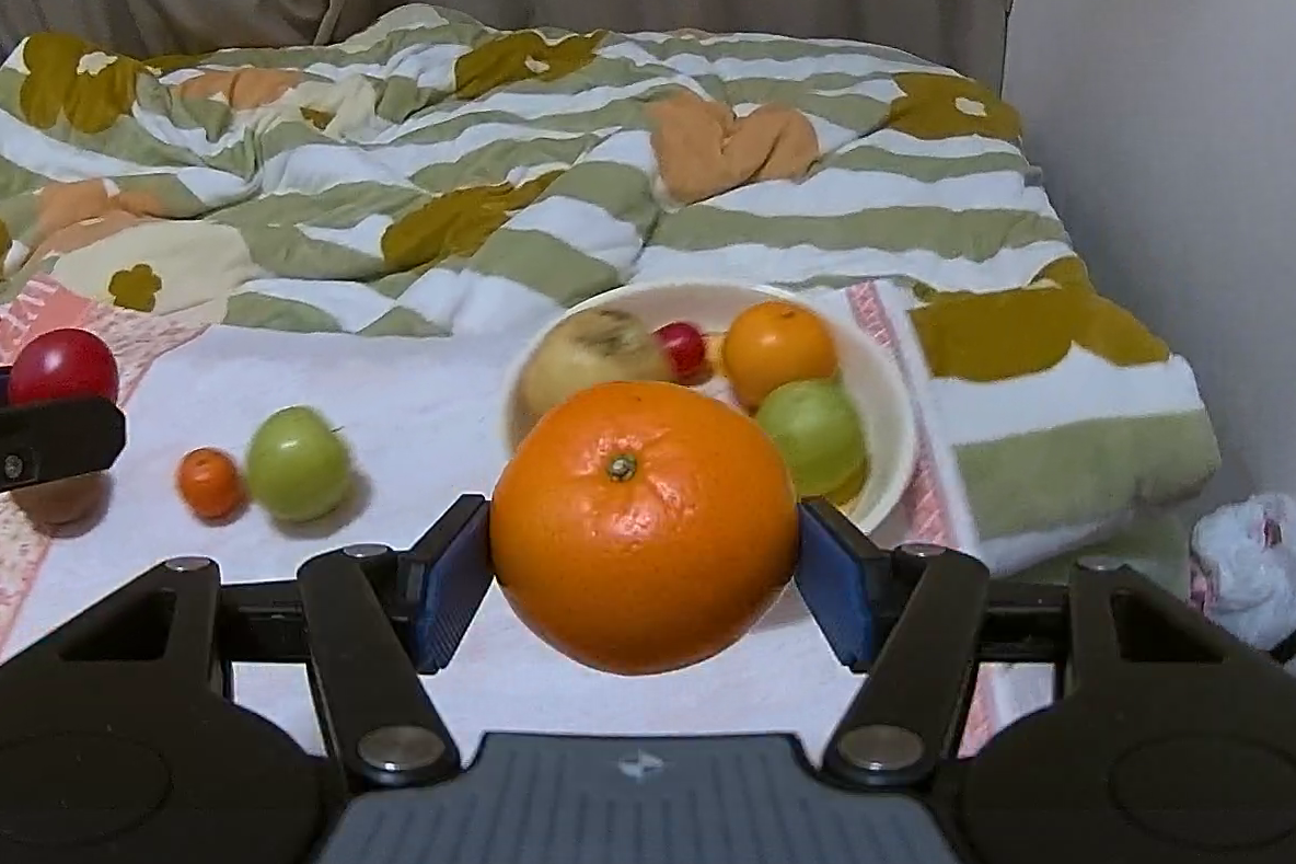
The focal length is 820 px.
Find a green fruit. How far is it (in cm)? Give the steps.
Location: (811, 422)
Edge pixels: (788, 383), (844, 484)
Size in pixels = √((844 − 788)² + (484 − 383)²) = 115 px
True size ≈ 5.3 cm
Depth = focal length × true size / size in pixels = 820 × 5.3 / 115 = 37.8 cm
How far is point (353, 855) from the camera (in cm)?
4.4
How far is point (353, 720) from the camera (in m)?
0.061
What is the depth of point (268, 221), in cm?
92.5
